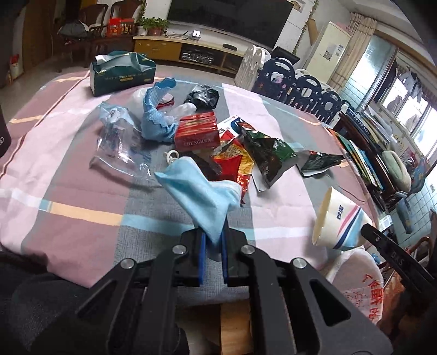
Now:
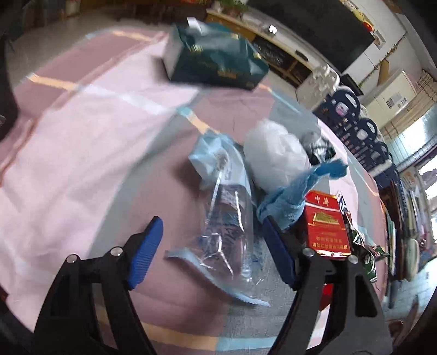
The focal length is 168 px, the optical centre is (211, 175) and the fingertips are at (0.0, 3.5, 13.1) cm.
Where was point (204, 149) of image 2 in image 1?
[105, 112]
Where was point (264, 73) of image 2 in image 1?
[154, 68]
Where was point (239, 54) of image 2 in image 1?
[131, 63]
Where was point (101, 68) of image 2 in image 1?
[56, 103]
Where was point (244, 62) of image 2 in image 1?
[135, 67]
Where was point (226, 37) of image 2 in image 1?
[121, 56]
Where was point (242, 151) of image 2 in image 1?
[127, 108]
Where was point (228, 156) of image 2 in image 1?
[115, 110]
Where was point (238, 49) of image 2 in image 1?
[129, 60]
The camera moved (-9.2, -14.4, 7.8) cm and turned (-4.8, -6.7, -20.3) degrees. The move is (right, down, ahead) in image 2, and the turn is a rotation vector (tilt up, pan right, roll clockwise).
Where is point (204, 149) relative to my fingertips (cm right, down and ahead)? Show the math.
In image 1: (105, 112)
Lens distortion: too large to triangulate
Depth ≈ 13.7 cm
Right of the camera = (x - centre x) · depth / focal length = (204 - 211) · 13.7 / 168 = -0.6 cm
Down from the camera = (y - centre y) · depth / focal length = (149 - 175) · 13.7 / 168 = -2.1 cm
Offset = (right, down, depth) - fingertips = (-0.6, -2.1, 13.7) - (0.0, 3.5, 13.1) = (-0.6, -5.6, 0.6) cm
If I closed now, would that point be between the fingertips? no
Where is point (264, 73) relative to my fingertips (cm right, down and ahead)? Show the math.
In image 1: (154, 68)
Lens distortion: too large to triangulate
Depth ≈ 24.1 cm
Right of the camera ≈ 9.1 cm
Down from the camera ≈ -17.5 cm
Offset = (right, down, depth) - fingertips = (9.1, -17.5, 24.1) - (0.0, 3.5, 13.1) = (9.1, -21.0, 11.0) cm
If I closed now, would that point be between the fingertips? no
